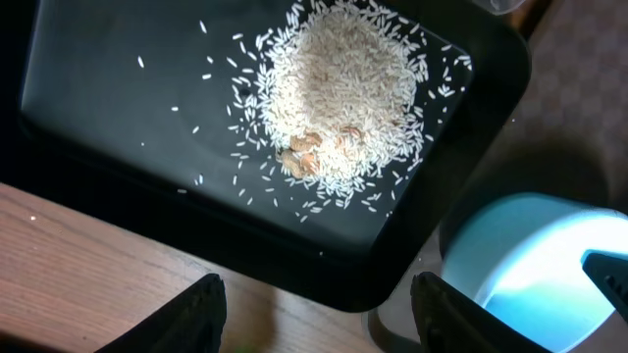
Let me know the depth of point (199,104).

199 millimeters

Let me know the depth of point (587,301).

209 millimeters

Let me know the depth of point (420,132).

209 millimeters

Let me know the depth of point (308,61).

188 millimeters

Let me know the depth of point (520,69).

166 millimeters

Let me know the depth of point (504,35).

164 millimeters

